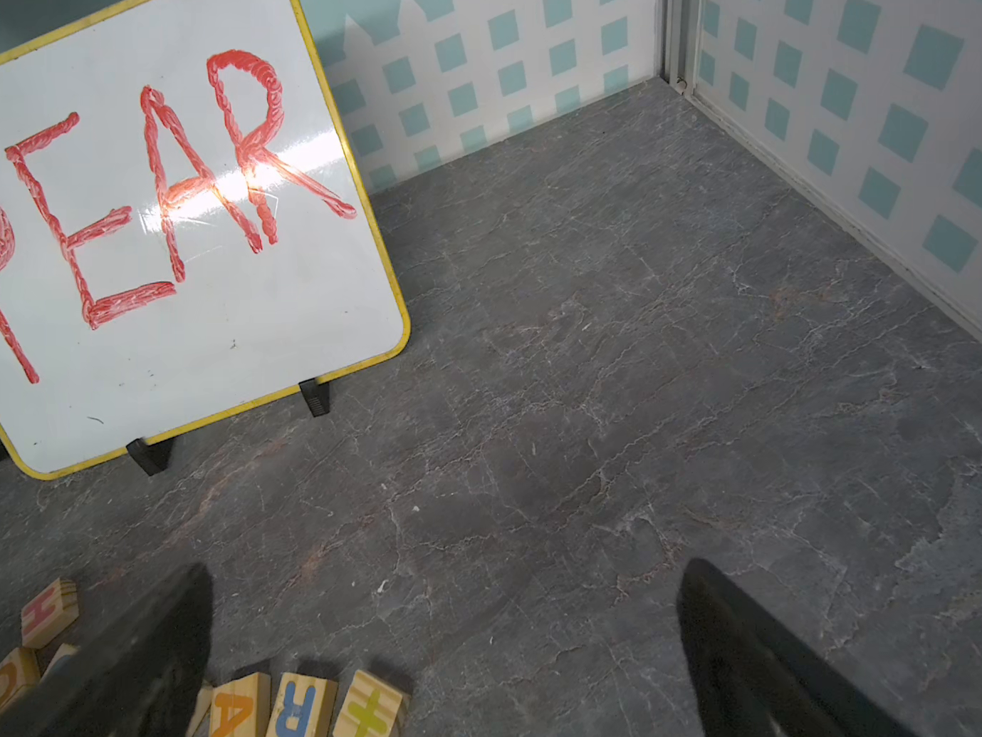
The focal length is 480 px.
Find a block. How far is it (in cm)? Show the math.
Position in the image: (298, 727)
Edges: (274, 706), (330, 720)
Span in pixels = √((330 - 274)² + (720 - 706)²) = 58 px
True span ≈ 3.2 cm
Depth = focal length × true span / span in pixels = 480 × 3.2 / 58 = 26.5 cm
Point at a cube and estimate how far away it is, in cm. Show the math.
Position in the image: (241, 703)
Edges: (211, 713), (269, 718)
Span in pixels = √((269 - 211)² + (718 - 713)²) = 58 px
True span ≈ 3.4 cm
Depth = focal length × true span / span in pixels = 480 × 3.4 / 58 = 28.1 cm
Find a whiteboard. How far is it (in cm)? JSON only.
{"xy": [241, 296], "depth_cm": 37.1}
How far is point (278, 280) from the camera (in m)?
0.37
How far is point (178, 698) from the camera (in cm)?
8.0
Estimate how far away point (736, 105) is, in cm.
51.2
